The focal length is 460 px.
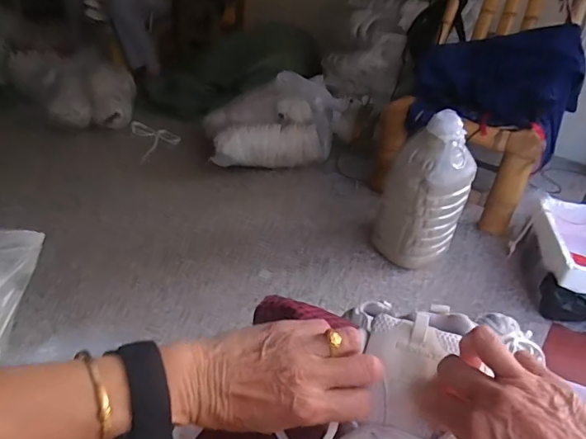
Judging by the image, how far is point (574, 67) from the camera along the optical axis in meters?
1.298

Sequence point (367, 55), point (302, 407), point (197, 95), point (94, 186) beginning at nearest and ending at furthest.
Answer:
point (302, 407) < point (94, 186) < point (367, 55) < point (197, 95)

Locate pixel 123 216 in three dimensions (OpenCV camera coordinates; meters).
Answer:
(-0.502, -0.009, 1.360)

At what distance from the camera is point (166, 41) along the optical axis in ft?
6.974

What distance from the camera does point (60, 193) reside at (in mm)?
1456

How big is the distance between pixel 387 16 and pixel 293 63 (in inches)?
20.15

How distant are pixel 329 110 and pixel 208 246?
714 mm

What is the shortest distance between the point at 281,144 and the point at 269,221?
293mm

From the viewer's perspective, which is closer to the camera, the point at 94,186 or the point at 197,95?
the point at 94,186

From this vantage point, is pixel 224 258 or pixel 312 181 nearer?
pixel 224 258

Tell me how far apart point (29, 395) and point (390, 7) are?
1747mm

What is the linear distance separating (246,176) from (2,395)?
4.571ft

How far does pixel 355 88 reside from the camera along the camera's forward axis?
174.7cm

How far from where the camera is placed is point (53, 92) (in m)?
1.832

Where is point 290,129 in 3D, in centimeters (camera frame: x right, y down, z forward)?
(-0.7, -29.5, 151.6)

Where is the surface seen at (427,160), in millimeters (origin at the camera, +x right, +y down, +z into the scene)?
(316, -138, 1077)

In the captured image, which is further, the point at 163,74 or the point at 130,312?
the point at 163,74

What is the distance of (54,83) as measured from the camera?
73.12 inches

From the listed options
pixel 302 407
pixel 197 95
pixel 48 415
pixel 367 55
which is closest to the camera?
pixel 48 415

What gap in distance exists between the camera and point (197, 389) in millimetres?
296

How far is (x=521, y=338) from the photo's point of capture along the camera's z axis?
74.1 centimetres

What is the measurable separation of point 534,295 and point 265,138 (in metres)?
0.901

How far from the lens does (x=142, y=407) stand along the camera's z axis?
0.910 ft
